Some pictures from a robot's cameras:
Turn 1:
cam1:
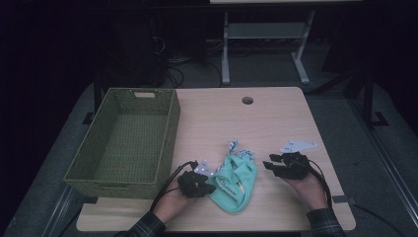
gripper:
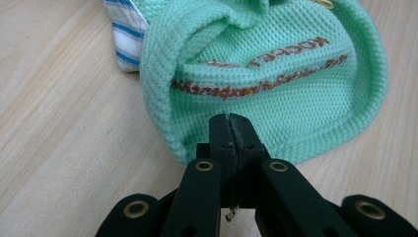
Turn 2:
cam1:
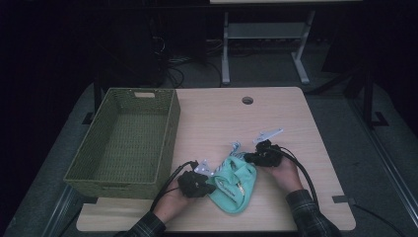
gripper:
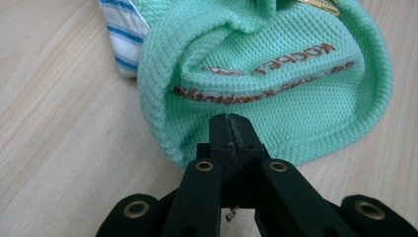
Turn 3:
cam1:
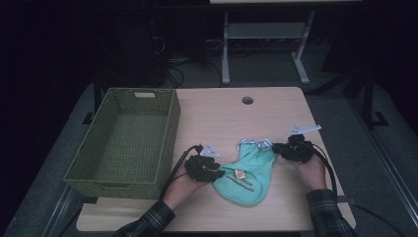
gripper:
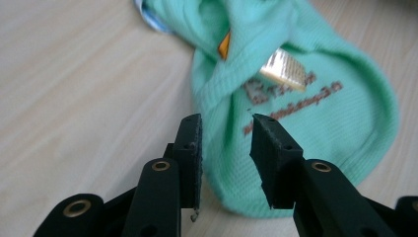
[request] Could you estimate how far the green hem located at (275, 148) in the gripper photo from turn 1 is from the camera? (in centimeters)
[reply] The depth is 10.0 cm.
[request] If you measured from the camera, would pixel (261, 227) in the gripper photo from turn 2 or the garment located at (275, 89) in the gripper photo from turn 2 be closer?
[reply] Pixel (261, 227) in the gripper photo from turn 2, it seems.
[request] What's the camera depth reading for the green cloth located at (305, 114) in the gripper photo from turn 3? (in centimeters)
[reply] About 16.1 cm.
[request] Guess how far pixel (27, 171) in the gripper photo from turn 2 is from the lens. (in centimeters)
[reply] The camera is 9.9 cm from pixel (27, 171) in the gripper photo from turn 2.
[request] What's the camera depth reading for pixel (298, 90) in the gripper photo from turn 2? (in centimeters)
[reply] Around 10.5 cm.
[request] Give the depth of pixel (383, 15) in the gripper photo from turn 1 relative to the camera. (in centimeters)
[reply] I'd estimate 16.0 cm.
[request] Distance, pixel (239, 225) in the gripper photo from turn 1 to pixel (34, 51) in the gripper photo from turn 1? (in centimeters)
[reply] The distance is about 14.0 cm.
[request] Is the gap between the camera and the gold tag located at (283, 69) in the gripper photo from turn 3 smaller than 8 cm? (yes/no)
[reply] no
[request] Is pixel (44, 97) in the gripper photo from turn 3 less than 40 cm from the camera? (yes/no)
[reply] yes
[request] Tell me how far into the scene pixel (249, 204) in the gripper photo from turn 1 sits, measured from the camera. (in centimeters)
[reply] Pixel (249, 204) in the gripper photo from turn 1 sits about 7.7 cm away.
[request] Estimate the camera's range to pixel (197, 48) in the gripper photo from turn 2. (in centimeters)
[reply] Roughly 9.2 cm.
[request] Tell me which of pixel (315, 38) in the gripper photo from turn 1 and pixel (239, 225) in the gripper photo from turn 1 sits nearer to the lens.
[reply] Pixel (239, 225) in the gripper photo from turn 1 is nearer the lens.
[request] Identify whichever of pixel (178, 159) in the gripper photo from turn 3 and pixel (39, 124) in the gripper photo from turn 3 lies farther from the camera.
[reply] Pixel (39, 124) in the gripper photo from turn 3, it's more distant.
